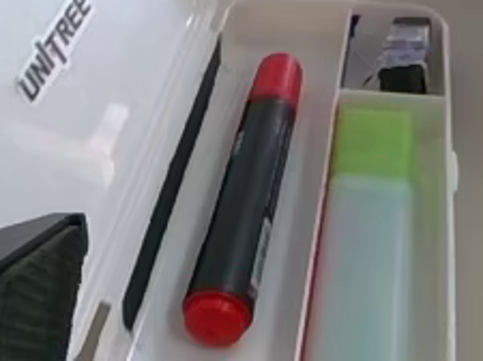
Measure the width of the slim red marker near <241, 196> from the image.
1.7 centimeters.
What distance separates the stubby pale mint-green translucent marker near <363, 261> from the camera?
23.5 centimeters.
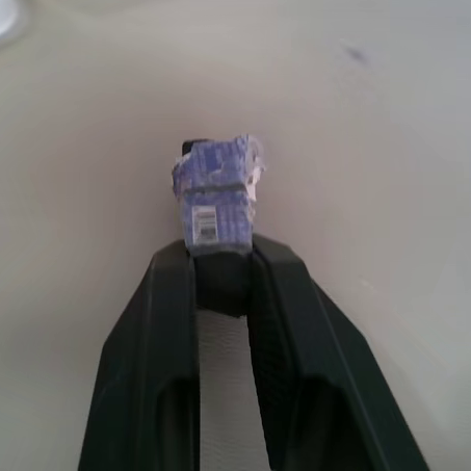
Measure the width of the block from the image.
1.8 centimeters.
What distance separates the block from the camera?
9.1 centimeters.
